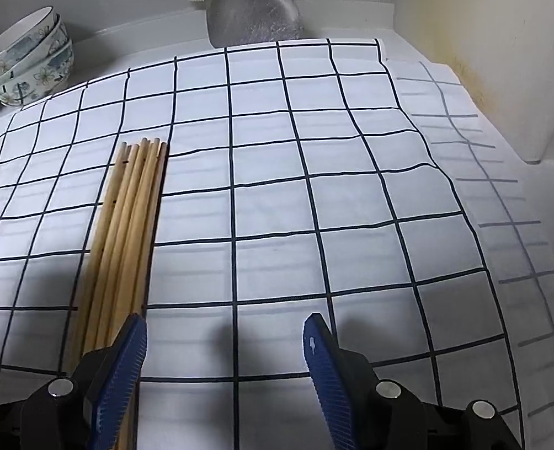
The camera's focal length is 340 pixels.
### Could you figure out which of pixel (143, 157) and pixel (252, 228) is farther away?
Pixel (143, 157).

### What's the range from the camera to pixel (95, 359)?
81 millimeters.

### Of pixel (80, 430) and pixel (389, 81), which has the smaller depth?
Pixel (80, 430).

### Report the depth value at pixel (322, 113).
256 millimeters.

